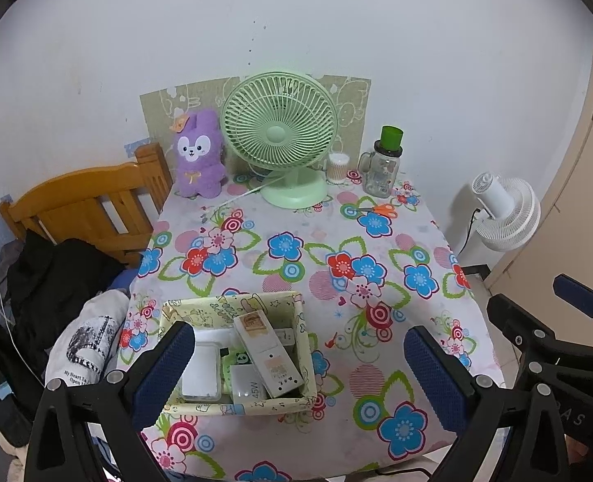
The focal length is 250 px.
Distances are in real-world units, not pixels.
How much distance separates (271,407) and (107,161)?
0.800 metres

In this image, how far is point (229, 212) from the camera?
598 mm

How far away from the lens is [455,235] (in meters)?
1.026

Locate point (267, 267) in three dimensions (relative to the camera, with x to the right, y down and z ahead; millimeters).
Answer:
(-57, 51, 489)

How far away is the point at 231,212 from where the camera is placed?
598mm

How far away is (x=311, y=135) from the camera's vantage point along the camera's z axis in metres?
0.428

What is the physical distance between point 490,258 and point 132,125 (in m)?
1.832

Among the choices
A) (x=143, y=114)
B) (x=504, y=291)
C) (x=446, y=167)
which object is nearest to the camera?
(x=143, y=114)

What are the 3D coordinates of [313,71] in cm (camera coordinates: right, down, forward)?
(4.2, -41.6, 51.9)

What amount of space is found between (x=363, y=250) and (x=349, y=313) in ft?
0.499

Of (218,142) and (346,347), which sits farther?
(218,142)

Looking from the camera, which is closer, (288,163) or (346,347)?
(346,347)

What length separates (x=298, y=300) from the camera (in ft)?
1.095

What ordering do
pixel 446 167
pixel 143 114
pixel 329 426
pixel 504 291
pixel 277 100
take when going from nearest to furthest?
pixel 329 426 → pixel 277 100 → pixel 143 114 → pixel 446 167 → pixel 504 291

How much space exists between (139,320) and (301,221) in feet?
1.339

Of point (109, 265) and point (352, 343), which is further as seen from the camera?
point (109, 265)

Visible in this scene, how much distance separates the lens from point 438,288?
45.4cm

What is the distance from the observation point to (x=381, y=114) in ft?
2.013

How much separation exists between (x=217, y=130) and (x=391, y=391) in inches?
25.93

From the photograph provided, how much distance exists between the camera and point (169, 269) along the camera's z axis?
0.479 metres

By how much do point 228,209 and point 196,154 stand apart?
16.2 centimetres

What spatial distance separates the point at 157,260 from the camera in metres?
0.492

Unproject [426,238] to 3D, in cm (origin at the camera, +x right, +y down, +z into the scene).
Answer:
(31.0, -0.8, 54.8)
